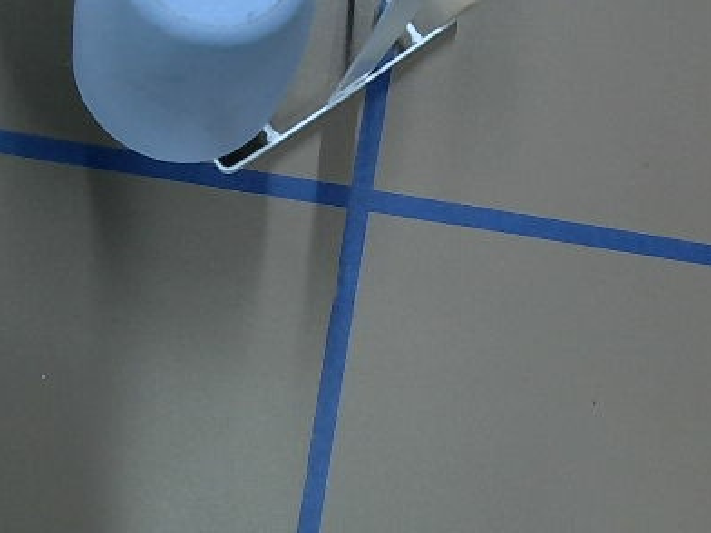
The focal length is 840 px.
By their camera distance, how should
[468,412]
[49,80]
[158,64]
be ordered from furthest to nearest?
[468,412] > [49,80] > [158,64]

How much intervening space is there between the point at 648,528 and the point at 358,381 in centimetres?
16.0

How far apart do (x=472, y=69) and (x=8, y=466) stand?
0.271 meters

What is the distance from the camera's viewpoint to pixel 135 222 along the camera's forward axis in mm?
365

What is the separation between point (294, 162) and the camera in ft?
1.228

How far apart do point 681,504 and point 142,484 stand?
0.255m

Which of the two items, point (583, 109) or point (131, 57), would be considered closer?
point (131, 57)

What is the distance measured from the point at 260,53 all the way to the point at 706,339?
0.926ft

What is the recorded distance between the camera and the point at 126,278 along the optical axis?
36.6 centimetres

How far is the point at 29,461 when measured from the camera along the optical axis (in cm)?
36.2

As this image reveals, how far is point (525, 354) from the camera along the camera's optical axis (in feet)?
1.291

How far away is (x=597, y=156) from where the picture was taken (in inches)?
15.56

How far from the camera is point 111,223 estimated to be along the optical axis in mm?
364

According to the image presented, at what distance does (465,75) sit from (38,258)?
0.207m

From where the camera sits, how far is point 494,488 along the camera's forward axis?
15.50 inches

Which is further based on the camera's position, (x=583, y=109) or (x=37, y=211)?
(x=583, y=109)

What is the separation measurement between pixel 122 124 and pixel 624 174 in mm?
239

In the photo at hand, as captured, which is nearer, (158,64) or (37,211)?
(158,64)

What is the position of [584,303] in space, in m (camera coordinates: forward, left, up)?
(0.397, -0.108, -0.018)

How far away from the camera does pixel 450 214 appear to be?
38.6 centimetres

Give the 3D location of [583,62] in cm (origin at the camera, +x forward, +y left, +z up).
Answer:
(39.2, -10.7, 9.6)

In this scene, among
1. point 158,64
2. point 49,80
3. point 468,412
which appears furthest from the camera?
point 468,412

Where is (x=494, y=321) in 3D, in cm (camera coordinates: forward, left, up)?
(39.1, -6.5, -2.6)
